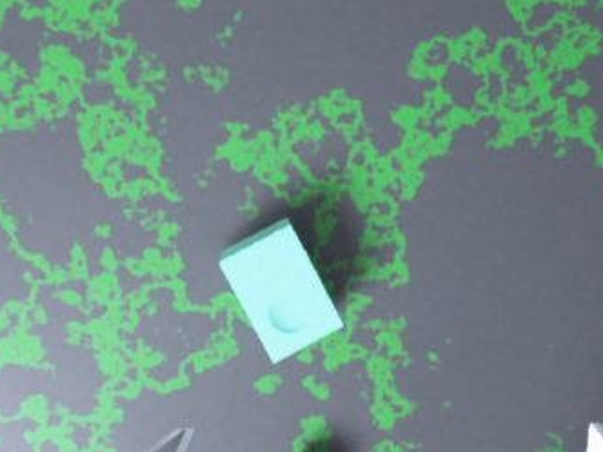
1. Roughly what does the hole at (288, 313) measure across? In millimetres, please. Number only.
27
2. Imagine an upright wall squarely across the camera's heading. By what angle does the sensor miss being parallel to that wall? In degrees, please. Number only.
82
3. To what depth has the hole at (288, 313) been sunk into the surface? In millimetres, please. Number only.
3
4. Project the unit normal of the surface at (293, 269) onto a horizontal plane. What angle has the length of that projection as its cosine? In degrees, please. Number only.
90
